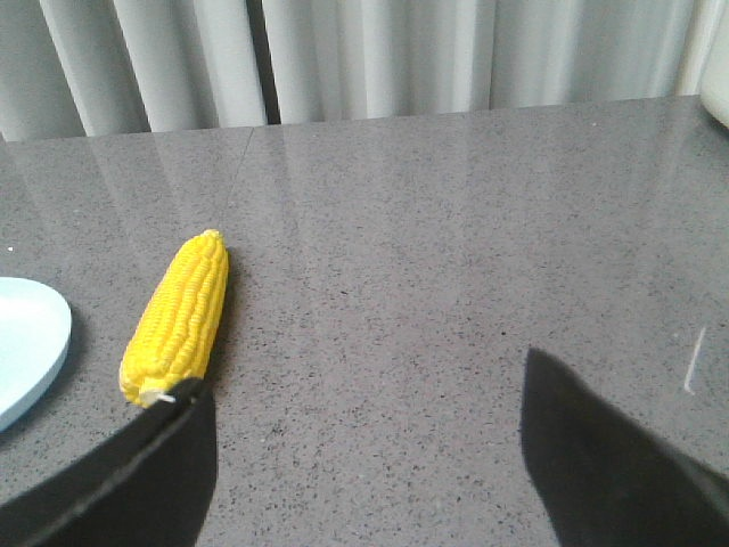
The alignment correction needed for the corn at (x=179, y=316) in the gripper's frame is 0.122 meters left and 0.090 meters down.
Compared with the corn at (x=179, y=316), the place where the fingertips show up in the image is lower.
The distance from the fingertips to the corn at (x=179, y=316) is 0.274 meters.
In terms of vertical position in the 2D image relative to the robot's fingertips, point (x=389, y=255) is further up.
